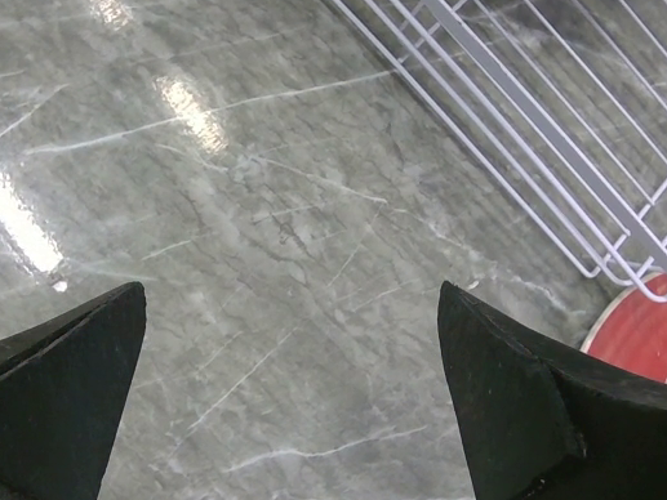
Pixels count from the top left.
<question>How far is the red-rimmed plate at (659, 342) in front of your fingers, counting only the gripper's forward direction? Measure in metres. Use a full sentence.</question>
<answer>Ignoring sideways offset, the red-rimmed plate at (659, 342) is ahead of the fingertips along the gripper's pointing direction by 0.087 metres.</answer>
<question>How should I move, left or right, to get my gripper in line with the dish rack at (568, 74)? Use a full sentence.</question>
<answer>Relative to the gripper, the dish rack at (568, 74) is on the right.</answer>
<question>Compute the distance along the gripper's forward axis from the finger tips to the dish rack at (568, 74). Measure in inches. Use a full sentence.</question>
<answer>The along-axis distance from the fingertips to the dish rack at (568, 74) works out to 9.6 inches.</answer>
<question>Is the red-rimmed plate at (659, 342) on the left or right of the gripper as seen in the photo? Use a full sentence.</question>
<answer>To grasp the red-rimmed plate at (659, 342), the jaws have to slide right.</answer>
